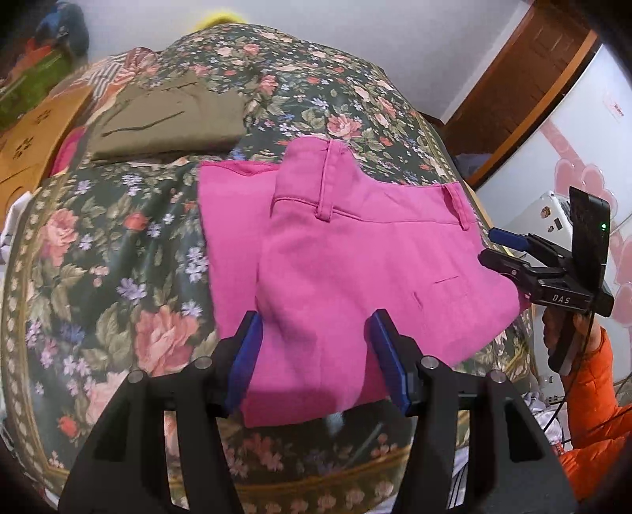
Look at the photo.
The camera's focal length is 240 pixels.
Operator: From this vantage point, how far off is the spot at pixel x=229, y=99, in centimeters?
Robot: 31.0cm.
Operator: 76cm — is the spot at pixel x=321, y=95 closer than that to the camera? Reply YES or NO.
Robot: YES.
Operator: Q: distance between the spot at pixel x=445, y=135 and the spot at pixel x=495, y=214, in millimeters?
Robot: 1268mm.
